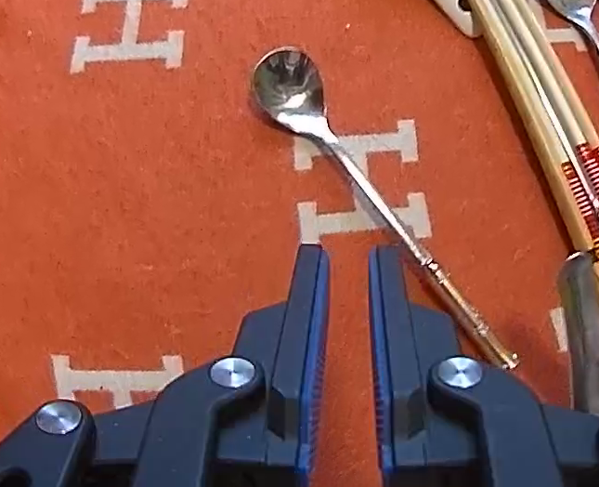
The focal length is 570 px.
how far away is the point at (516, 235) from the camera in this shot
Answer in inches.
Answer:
It's roughly 8.0 in from the lens.
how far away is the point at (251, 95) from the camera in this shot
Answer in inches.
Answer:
It's roughly 8.2 in from the lens.
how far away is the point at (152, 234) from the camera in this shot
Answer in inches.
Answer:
It's roughly 7.7 in from the lens.
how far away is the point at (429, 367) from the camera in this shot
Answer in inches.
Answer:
It's roughly 3.5 in from the lens.
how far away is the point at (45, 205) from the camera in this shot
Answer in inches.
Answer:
It's roughly 7.7 in from the lens.
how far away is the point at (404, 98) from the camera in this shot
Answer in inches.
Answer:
It's roughly 8.3 in from the lens.
